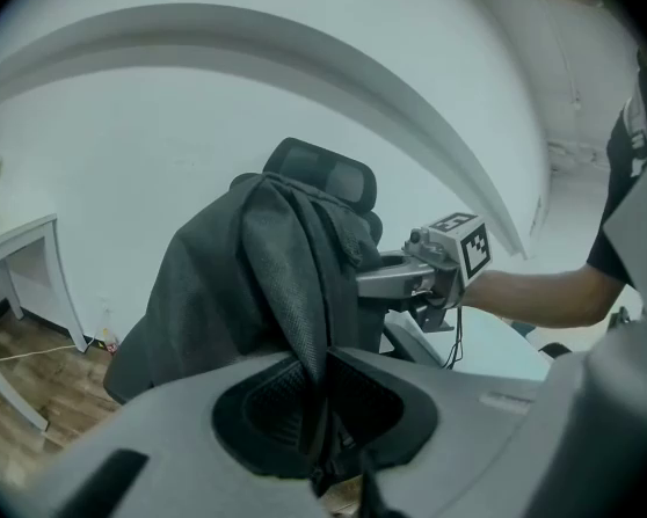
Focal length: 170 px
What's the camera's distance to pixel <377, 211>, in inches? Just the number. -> 29.7
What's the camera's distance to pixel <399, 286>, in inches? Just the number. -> 7.5
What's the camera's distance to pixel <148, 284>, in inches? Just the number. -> 20.0
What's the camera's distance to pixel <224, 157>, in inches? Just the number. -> 18.9
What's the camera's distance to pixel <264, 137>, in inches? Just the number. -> 19.8
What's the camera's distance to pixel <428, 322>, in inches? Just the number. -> 8.8
